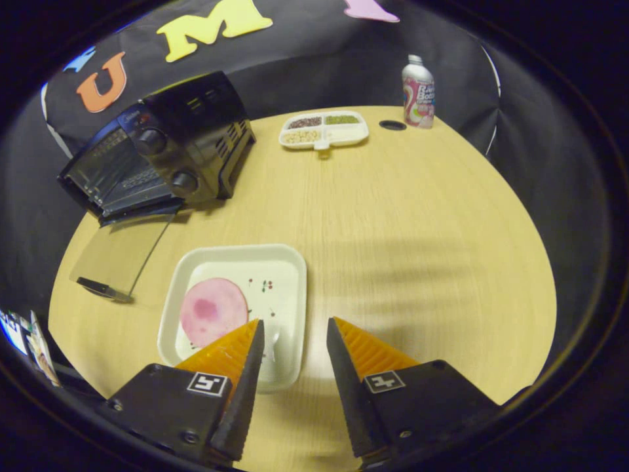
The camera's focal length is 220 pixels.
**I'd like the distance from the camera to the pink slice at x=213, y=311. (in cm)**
approx. 16.7 centimetres

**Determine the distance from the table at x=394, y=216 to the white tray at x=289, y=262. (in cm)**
approx. 12.0 centimetres

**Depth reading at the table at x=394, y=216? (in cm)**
approx. 20.6 centimetres

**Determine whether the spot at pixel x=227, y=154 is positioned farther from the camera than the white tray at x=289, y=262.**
yes

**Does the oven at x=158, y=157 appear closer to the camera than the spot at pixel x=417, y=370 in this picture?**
no

